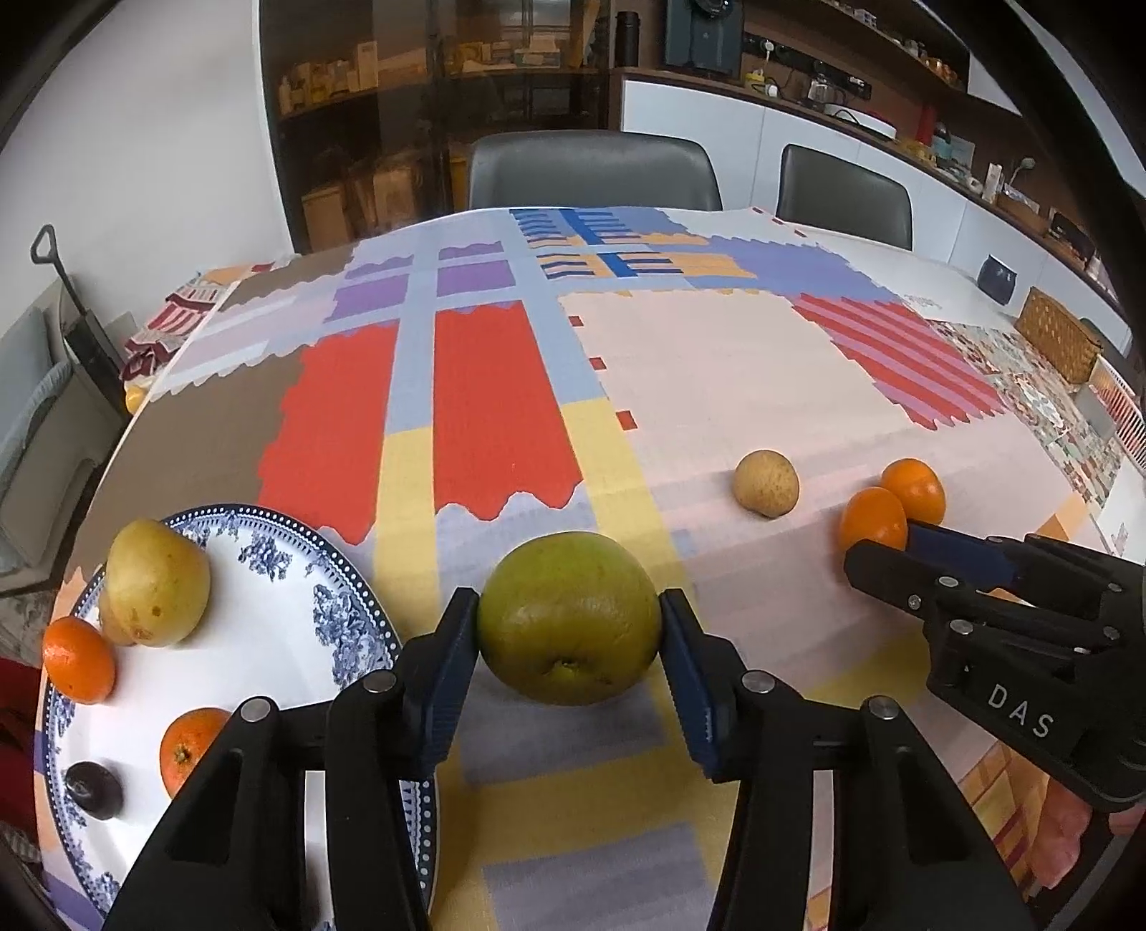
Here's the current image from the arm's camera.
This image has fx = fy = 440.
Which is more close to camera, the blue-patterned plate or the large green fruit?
large green fruit
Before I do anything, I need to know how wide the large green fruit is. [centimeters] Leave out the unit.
4.4
